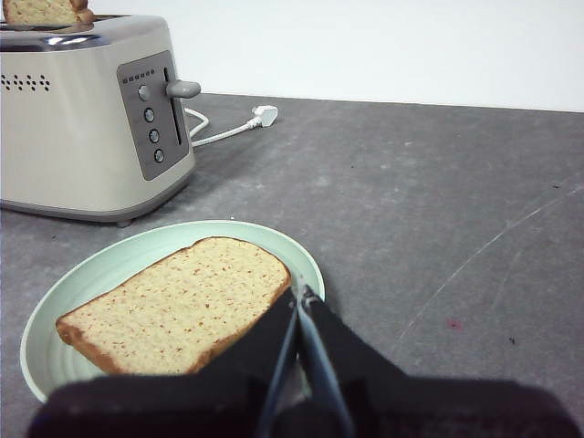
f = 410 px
What distance is the spot at x=534, y=181 from the camera at?

46 centimeters

please estimate depth for the spot at x=555, y=351

27 centimeters

How far away from the viewer does the spot at x=182, y=189 sit?

49 centimeters

More than 32 centimeters between the camera and the spot at x=9, y=225? Return a boolean.

true

